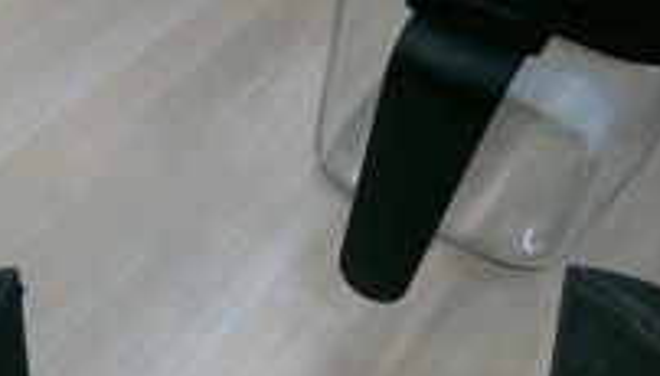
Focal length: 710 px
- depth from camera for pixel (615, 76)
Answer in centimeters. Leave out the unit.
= 13.7
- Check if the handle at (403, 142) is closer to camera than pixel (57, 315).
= yes
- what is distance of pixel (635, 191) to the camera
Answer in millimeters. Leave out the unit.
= 209
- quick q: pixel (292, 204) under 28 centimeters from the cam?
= yes
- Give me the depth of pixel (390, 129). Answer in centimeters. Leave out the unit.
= 12.7
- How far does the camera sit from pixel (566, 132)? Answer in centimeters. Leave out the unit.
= 14.9
